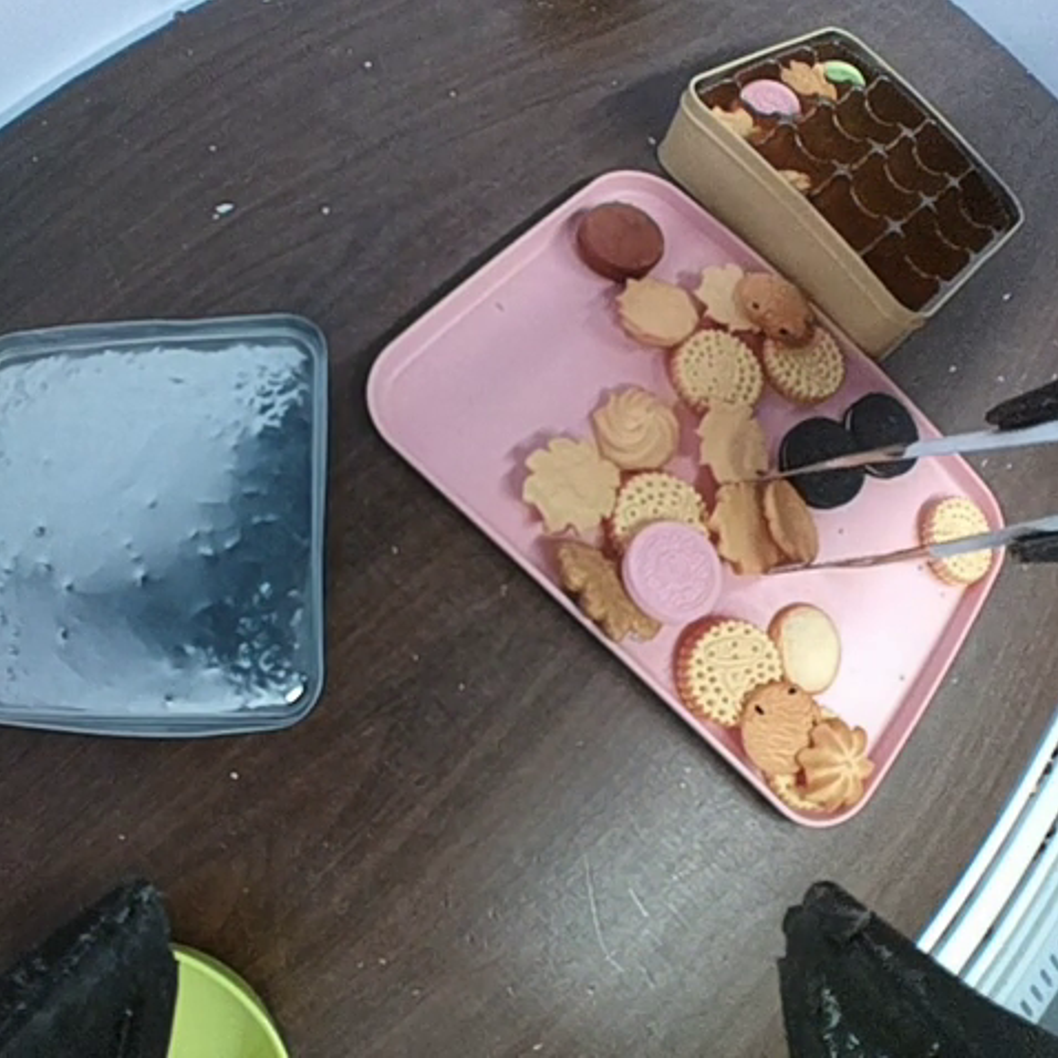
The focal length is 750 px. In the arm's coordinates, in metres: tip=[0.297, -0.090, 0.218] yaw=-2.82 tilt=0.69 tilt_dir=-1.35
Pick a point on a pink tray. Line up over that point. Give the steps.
Pink tray: at (512, 359)
Spot straight below the gripper: (435, 810)
Offset right in the picture ≈ 0.033 m
Offset up in the picture ≈ 0.203 m
Picture right, in the arm's axes = (cos(yaw), sin(yaw)) = (cos(-2.82), sin(-2.82)) = (-0.949, -0.316)
Picture up, in the arm's axes = (-sin(yaw), cos(yaw)) = (0.316, -0.949)
Move = offset right × picture right + offset up × picture up = 0.033 × (-0.949, -0.316) + 0.203 × (0.316, -0.949) = (0.033, -0.203) m
New position = tip + move = (0.297, -0.090) + (0.033, -0.203) = (0.330, -0.293) m
Distance to move = √(0.033² + (-0.203)²) = 0.206 m
Lined up before moving (within 0.02 m)? 0.206 ≥ 0.02, so no
